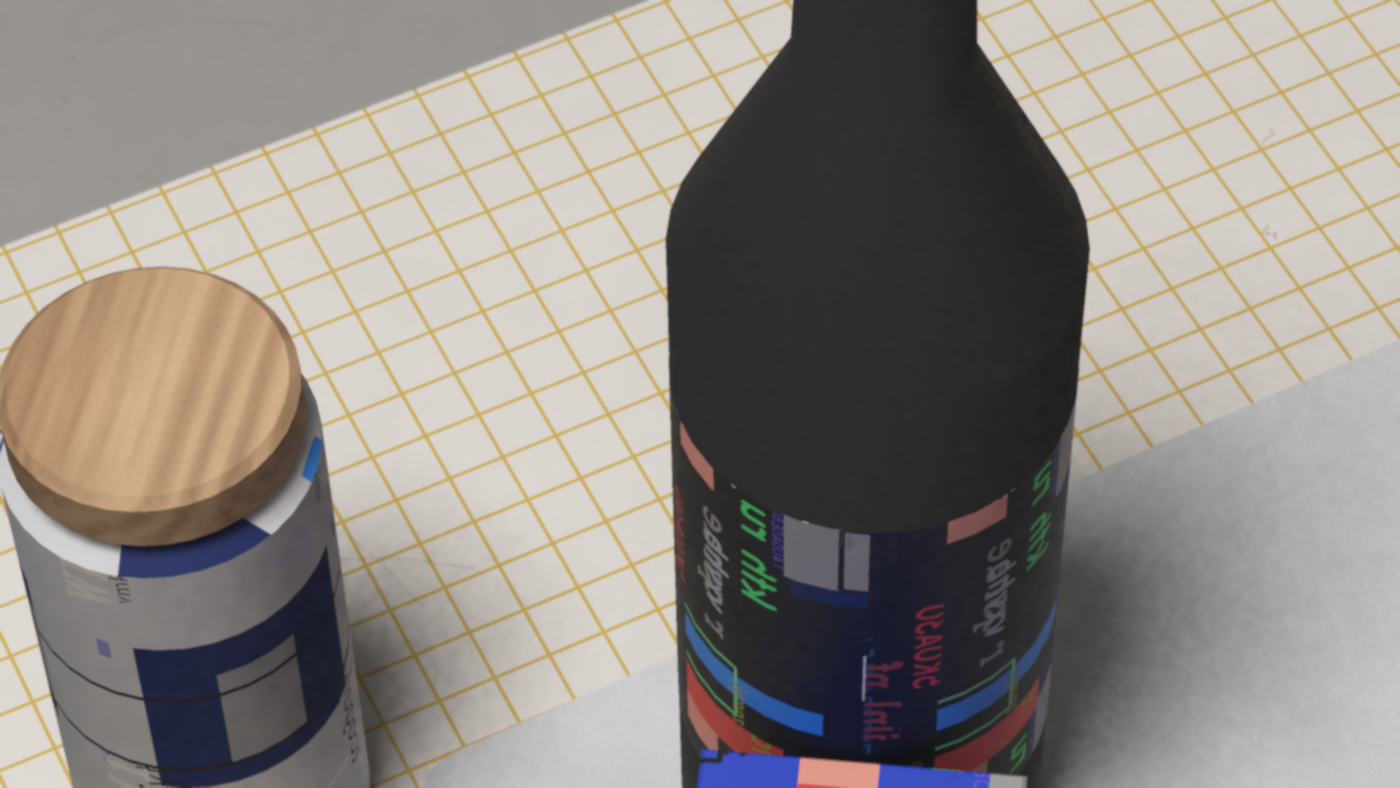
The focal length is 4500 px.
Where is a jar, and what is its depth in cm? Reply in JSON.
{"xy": [179, 538], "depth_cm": 82.5}
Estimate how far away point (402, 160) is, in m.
1.058
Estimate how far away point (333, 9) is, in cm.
230.8
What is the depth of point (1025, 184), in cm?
77.8
